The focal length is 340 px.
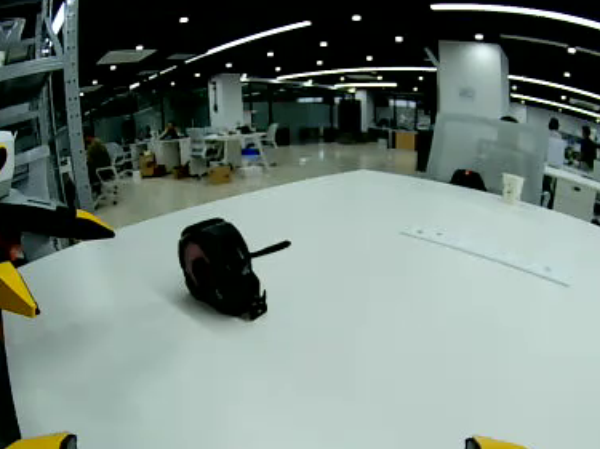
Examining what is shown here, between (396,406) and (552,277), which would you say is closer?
(396,406)

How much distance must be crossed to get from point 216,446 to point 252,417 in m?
0.033

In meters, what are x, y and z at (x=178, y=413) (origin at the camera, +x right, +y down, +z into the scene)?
(-0.085, 0.131, 0.200)

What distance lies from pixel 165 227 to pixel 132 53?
5.528 metres

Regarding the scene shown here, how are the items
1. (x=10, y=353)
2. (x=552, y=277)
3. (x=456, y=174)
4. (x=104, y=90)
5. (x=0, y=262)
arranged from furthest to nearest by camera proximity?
1. (x=104, y=90)
2. (x=456, y=174)
3. (x=552, y=277)
4. (x=10, y=353)
5. (x=0, y=262)

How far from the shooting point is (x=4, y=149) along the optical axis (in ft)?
0.655

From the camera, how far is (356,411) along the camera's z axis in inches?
8.06

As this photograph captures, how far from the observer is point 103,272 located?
0.435 metres

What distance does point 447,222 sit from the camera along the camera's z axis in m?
0.611

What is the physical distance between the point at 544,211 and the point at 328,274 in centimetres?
72.7

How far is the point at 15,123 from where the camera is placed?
5.411 feet

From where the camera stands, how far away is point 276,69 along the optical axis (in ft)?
18.632

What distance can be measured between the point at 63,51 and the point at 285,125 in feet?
16.230

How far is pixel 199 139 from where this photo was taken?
16.248 feet

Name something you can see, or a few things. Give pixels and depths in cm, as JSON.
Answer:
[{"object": "tape measure", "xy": [221, 267], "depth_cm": 31.4}]

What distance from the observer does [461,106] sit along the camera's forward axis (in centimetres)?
422.4

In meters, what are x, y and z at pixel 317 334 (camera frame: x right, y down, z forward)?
(0.017, 0.098, 0.292)

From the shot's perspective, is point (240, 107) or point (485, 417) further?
point (240, 107)
